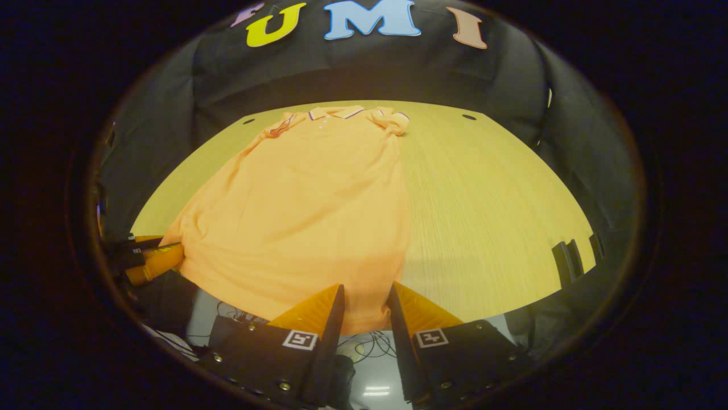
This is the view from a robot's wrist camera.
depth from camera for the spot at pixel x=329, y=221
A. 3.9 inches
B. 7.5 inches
B
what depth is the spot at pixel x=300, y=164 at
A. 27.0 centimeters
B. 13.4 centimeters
A
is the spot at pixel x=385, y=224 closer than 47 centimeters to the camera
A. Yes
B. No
A
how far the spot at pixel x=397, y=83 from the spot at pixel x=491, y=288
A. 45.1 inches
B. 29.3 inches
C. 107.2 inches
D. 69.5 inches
B
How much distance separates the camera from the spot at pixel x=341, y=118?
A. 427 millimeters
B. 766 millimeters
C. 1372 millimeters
A
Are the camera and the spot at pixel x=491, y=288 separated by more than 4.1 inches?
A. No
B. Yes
B
